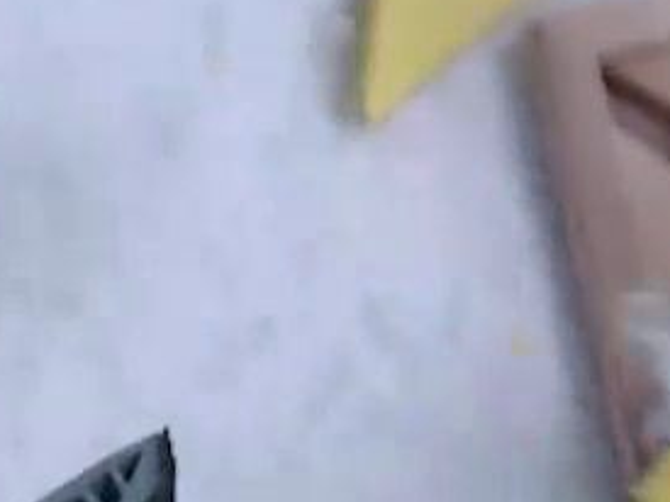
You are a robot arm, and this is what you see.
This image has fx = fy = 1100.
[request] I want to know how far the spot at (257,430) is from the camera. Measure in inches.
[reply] 8.2 in
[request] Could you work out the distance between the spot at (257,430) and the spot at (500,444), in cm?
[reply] 4.8 cm
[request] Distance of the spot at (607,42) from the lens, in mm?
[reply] 213 mm
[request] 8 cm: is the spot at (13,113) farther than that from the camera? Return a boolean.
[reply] true
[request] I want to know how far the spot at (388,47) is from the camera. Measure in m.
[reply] 0.204 m
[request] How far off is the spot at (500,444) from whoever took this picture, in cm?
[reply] 21.8 cm
